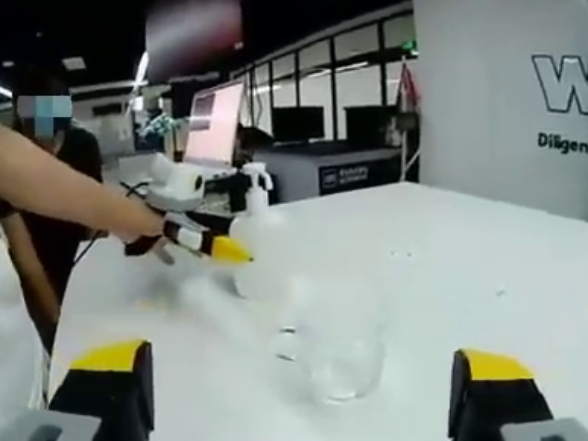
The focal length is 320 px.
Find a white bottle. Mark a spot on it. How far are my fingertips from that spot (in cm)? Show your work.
Where the fingertips would meet: at (321, 332), depth ≈ 12.8 cm
White bottle: at (257, 228), depth ≈ 43.9 cm
Ahead = object depth - fingertip depth = 43.9 - 12.8 = 31.1 cm
Right of the fingertips ≈ -6.2 cm
Down from the fingertips ≈ -1.7 cm
Total distance = √(ahead² + right² + down²) = √(31.1² + (-6.2)² + (-1.7)²) = 31.8 cm
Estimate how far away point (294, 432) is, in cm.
22.4
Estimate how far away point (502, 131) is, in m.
2.548
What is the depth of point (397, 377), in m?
0.283
